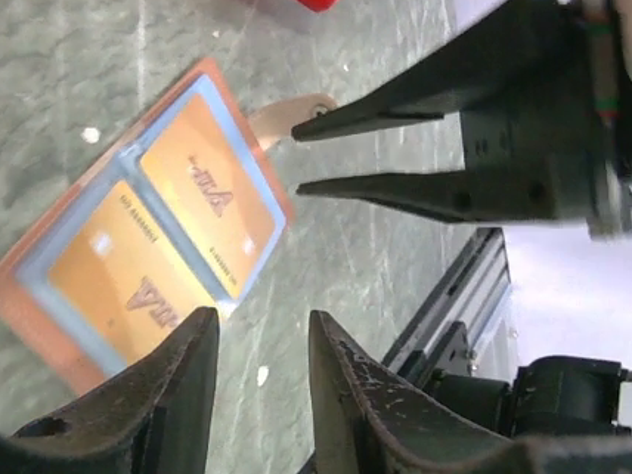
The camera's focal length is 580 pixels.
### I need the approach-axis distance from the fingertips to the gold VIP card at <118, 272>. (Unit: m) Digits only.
0.056

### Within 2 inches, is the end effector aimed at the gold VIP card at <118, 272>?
No.

